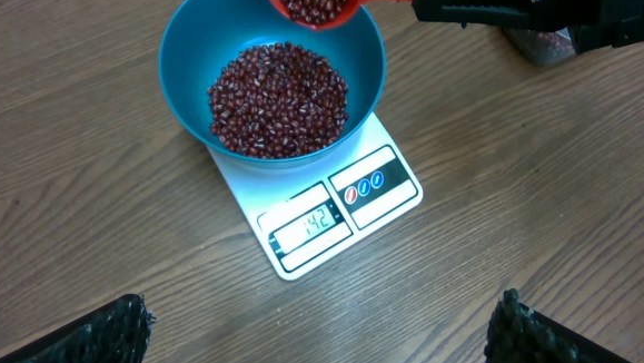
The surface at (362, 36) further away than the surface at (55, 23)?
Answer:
No
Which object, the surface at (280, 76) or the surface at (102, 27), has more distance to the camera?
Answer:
The surface at (102, 27)
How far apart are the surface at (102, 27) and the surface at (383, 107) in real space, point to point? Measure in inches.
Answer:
Approximately 12.3 inches
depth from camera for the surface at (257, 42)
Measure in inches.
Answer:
Approximately 13.4 inches
